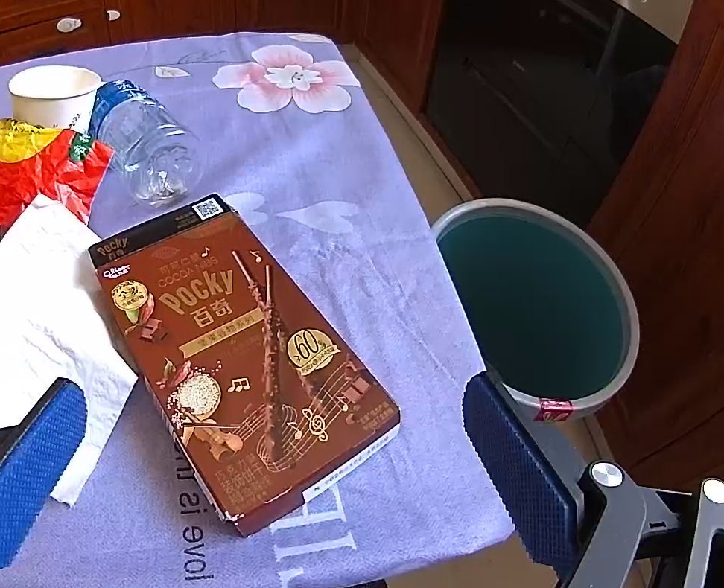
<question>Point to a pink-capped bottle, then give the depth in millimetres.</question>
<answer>not in frame</answer>
